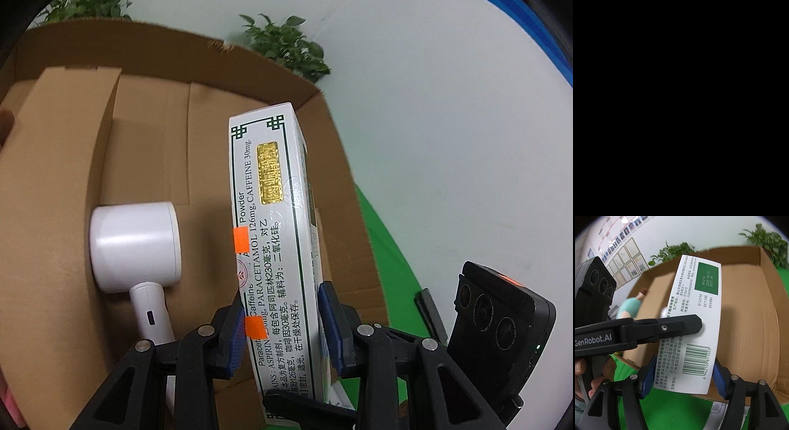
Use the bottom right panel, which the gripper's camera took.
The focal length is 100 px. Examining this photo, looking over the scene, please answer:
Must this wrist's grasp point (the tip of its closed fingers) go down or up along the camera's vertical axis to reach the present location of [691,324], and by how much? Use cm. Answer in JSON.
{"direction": "up", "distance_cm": 4.3}

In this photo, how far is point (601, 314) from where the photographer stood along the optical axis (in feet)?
0.294

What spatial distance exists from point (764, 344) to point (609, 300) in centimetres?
25.6

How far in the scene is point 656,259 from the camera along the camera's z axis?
0.956 meters

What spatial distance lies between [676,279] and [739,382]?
12.9 cm

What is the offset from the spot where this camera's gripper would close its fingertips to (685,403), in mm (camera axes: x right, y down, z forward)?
(2, 106, 20)

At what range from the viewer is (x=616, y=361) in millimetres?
296

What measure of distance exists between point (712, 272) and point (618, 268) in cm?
211.0

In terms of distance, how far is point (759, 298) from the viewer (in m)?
0.173

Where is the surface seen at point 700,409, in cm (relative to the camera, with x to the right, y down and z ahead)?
(3.2, 15.3, 12.9)

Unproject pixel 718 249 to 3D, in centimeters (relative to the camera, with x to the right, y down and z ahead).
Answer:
(10.4, -21.9, 22.4)

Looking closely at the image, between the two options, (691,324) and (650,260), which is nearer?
(691,324)

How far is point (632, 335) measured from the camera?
0.065m

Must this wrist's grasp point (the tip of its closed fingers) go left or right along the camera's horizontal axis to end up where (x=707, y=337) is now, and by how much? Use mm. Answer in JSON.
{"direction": "right", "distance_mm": 24}

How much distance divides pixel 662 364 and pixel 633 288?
0.351 m

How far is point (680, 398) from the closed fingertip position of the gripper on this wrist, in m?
0.106

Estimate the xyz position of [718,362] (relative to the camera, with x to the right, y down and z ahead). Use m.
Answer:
(0.039, 0.042, 0.097)

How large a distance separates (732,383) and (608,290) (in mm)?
167

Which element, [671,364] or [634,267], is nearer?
[671,364]

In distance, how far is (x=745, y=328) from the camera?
6.56 inches

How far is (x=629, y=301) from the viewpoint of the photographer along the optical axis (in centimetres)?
25.6

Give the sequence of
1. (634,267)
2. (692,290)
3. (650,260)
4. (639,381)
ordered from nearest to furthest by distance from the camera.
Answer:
1. (639,381)
2. (692,290)
3. (650,260)
4. (634,267)

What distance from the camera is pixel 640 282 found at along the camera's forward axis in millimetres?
372

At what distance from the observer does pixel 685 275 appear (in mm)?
121

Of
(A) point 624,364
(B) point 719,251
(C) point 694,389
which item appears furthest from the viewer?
(A) point 624,364

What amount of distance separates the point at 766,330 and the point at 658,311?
0.741 ft

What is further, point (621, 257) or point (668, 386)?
point (621, 257)
